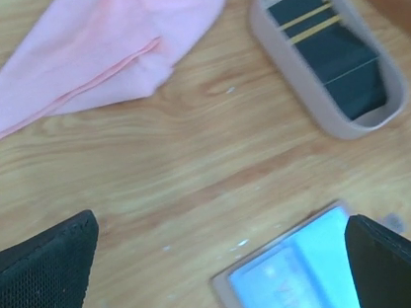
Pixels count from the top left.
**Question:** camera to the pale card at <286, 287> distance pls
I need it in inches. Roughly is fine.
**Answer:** 15

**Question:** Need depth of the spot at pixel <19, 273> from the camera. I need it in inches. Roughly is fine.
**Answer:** 4

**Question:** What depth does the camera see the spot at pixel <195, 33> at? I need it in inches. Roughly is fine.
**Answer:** 17

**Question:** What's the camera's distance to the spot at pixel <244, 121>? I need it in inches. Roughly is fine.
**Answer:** 17

